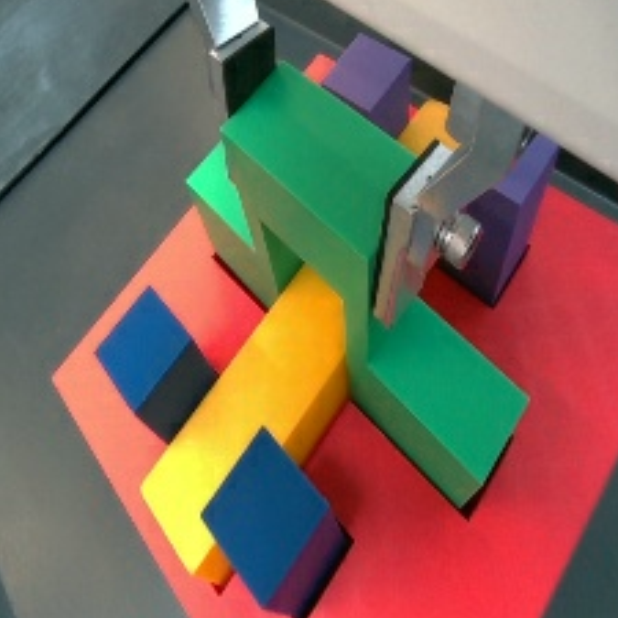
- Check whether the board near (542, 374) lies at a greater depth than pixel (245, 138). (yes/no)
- Yes.
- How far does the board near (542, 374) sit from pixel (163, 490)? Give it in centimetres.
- Approximately 16 cm.
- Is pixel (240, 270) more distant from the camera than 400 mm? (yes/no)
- No.
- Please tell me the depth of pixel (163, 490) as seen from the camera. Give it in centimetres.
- Approximately 17 cm.
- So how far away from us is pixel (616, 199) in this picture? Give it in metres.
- Approximately 0.27 m.
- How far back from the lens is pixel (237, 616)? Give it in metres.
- Approximately 0.17 m.
